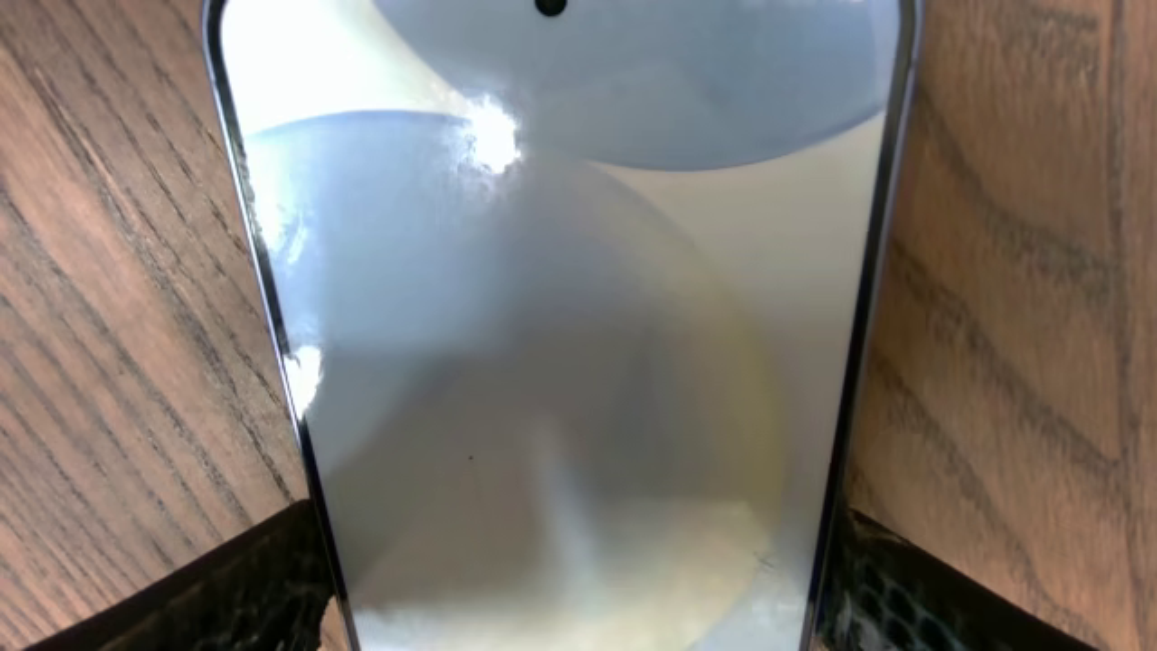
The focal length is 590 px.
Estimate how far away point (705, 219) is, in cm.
6.6
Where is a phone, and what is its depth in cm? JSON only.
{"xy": [564, 187], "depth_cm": 6.5}
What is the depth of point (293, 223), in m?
0.069
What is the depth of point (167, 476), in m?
0.095
